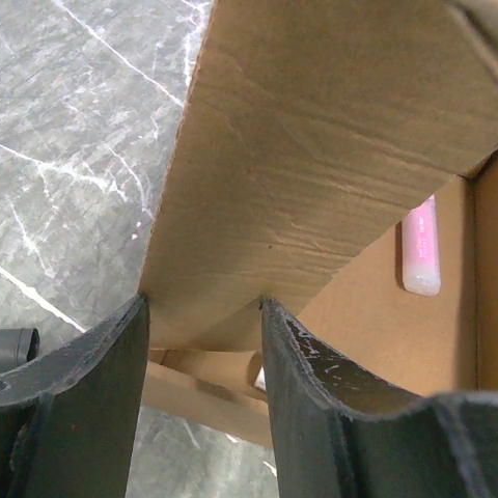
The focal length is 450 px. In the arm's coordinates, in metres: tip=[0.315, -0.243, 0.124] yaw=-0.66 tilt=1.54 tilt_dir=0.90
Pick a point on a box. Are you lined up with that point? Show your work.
Box: pixel (352, 116)
Going straight down, the gripper lands at: (205, 304)
Error right in the image ~ 0.024 m
Error up in the image ~ -0.005 m (measured in the arm's xy plane; from this camera angle, the point appears above the landing spot)
Image right, in the arm's axes = (cos(yaw), sin(yaw)) = (cos(-0.66), sin(-0.66)) = (0.790, -0.613)
Image up, in the arm's axes = (-sin(yaw), cos(yaw)) = (0.613, 0.790)
Move = error right * image right + error up * image up = 0.024 * (0.790, -0.613) + (-0.005) * (0.613, 0.790) = (0.016, -0.019) m
Target = tip + move = (0.315, -0.243) + (0.016, -0.019) = (0.331, -0.262) m
Distance to move = sqrt(0.016**2 + (-0.019)**2) = 0.025 m
Lined up (within 0.02 m)? 0.025 >= 0.02, so no
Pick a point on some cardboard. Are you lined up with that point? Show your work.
Cardboard: pixel (462, 339)
Going straight down, the gripper lands at: (205, 304)
Error right in the image ~ 0.164 m
Error up in the image ~ 0.049 m (measured in the arm's xy plane; from this camera angle, the point appears below the landing spot)
Image right, in the arm's axes = (cos(yaw), sin(yaw)) = (cos(-0.66), sin(-0.66)) = (0.790, -0.613)
Image up, in the arm's axes = (-sin(yaw), cos(yaw)) = (0.613, 0.790)
Move = error right * image right + error up * image up = 0.164 * (0.790, -0.613) + 0.049 * (0.613, 0.790) = (0.160, -0.062) m
Target = tip + move = (0.315, -0.243) + (0.160, -0.062) = (0.475, -0.305) m
Distance to move = sqrt(0.160**2 + (-0.062)**2) = 0.172 m
Lined up (within 0.02 m)? 0.172 >= 0.02, so no
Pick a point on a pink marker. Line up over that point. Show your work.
Pink marker: pixel (421, 280)
Going straight down, the gripper lands at: (205, 304)
Error right in the image ~ 0.142 m
Error up in the image ~ 0.084 m
Image right, in the arm's axes = (cos(yaw), sin(yaw)) = (cos(-0.66), sin(-0.66)) = (0.790, -0.613)
Image up, in the arm's axes = (-sin(yaw), cos(yaw)) = (0.613, 0.790)
Move = error right * image right + error up * image up = 0.142 * (0.790, -0.613) + 0.084 * (0.613, 0.790) = (0.164, -0.021) m
Target = tip + move = (0.315, -0.243) + (0.164, -0.021) = (0.479, -0.264) m
Distance to move = sqrt(0.164**2 + (-0.021)**2) = 0.165 m
Lined up before moving (within 0.02 m)? 0.165 >= 0.02, so no
